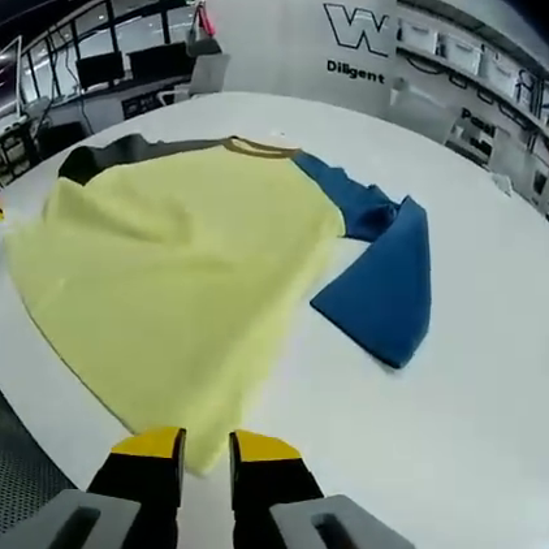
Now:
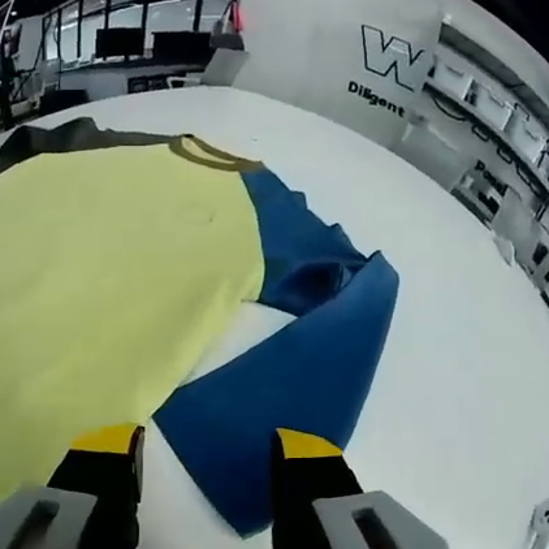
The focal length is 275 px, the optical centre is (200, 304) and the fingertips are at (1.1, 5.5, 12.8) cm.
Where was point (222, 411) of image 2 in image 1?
[353, 298]
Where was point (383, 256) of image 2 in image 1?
[411, 199]
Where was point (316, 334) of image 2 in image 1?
[388, 249]
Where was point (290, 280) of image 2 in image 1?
[360, 220]
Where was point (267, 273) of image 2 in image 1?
[345, 218]
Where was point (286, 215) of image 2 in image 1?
[337, 183]
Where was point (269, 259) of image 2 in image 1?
[344, 210]
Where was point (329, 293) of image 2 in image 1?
[387, 224]
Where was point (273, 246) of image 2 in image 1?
[342, 202]
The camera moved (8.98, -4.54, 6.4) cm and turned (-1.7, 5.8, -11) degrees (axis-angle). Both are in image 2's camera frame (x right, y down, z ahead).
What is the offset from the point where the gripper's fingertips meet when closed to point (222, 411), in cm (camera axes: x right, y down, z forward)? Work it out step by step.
In image 1: (353, 298)
Lens distortion: too large to triangulate
Estimated depth ≈ 13.8 cm
Right of the camera ≈ 1.2 cm
Down from the camera ≈ 5.7 cm
Offset = (right, down, depth) - fingertips = (1.2, 5.7, 13.8) - (1.1, 5.5, 12.8) = (0.1, 0.2, 1.0) cm
Is that point where the fingertips would close? maybe
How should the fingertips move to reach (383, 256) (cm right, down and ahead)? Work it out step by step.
In image 1: (411, 199)
Lens distortion: too large to triangulate
Estimated depth ≈ 19.7 cm
Right of the camera ≈ 15.7 cm
Down from the camera ≈ -4.1 cm
Offset = (right, down, depth) - fingertips = (15.7, -4.1, 19.7) - (1.1, 5.5, 12.8) = (14.6, -9.6, 6.9) cm
Is that point where the fingertips would close? no
